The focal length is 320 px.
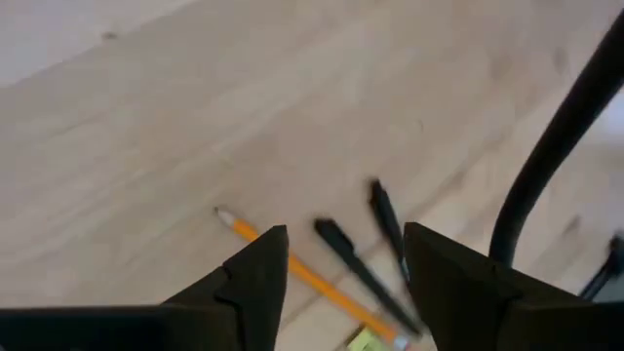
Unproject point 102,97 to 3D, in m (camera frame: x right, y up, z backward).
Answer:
(-0.103, 0.039, -0.152)

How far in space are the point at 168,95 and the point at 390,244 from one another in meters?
0.177

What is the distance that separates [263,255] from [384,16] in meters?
0.195

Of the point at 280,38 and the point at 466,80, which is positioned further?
the point at 466,80

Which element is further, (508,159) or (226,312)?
(508,159)

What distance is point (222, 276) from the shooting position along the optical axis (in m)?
0.069

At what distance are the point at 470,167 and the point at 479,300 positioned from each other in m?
0.223

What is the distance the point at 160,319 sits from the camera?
3.5 centimetres

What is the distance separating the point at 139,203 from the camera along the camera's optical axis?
164 mm

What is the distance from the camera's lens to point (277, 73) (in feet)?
0.612

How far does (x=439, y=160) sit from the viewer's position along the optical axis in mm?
248

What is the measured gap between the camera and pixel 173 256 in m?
0.174

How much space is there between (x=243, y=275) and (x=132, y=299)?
0.444 feet

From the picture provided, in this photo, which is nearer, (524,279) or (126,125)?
(524,279)

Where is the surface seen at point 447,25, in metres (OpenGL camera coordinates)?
(0.100, 0.115, -0.235)

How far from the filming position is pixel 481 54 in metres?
0.254

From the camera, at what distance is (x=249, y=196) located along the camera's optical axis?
0.188 metres

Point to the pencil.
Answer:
(292, 268)
